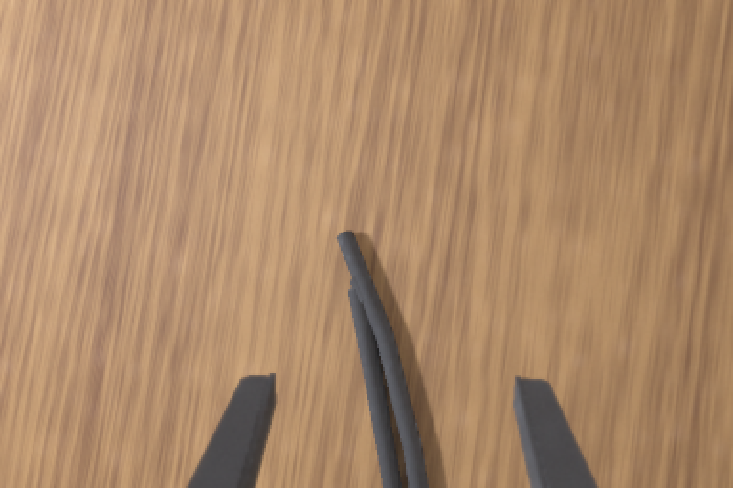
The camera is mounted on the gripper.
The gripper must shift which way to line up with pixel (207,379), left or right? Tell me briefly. Left, no doubt.
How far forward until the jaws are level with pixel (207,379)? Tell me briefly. 3.7 in from the fingertips.
